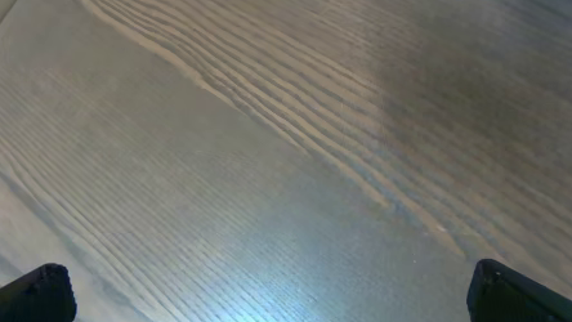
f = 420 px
In this image, the depth of pixel x=251, y=37 is roughly 0.379 m.
Along the camera's viewing axis, pixel x=294, y=318 is 0.335 m out.
The distance from the camera to pixel x=326, y=36 is 0.365 m.
As far as I can tell, pixel x=317, y=102 is 0.358 m from the camera.
